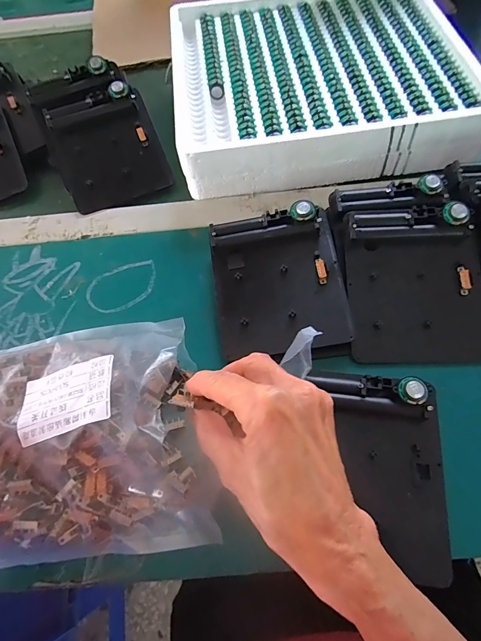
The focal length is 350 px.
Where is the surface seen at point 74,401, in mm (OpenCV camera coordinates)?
(-110, 54, 234)

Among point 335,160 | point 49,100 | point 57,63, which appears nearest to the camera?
point 335,160

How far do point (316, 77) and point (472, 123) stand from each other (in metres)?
0.168

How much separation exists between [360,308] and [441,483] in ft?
0.461

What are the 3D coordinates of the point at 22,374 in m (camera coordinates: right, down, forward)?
(-0.161, 0.040, 0.264)

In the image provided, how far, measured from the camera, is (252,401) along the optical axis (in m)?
0.173

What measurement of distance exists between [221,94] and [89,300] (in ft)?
0.886

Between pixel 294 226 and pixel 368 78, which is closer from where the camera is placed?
pixel 294 226

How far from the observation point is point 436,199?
12.15 inches

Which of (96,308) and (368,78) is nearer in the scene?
(96,308)

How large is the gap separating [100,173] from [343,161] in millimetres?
265

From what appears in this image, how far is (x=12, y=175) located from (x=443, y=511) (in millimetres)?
538

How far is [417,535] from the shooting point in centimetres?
22.4

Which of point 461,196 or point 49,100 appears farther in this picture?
point 49,100

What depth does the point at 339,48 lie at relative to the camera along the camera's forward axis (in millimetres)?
406

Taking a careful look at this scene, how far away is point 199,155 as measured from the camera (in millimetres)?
335

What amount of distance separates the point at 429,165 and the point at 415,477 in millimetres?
321

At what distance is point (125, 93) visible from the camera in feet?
1.305

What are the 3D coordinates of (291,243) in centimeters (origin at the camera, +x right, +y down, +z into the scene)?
(4.5, -6.8, 30.9)

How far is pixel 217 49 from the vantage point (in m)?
0.422

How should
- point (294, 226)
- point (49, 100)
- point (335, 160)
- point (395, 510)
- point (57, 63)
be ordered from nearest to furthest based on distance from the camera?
point (395, 510) < point (294, 226) < point (335, 160) < point (49, 100) < point (57, 63)

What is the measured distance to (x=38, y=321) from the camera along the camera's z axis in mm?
330

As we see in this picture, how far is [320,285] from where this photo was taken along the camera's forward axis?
0.299m
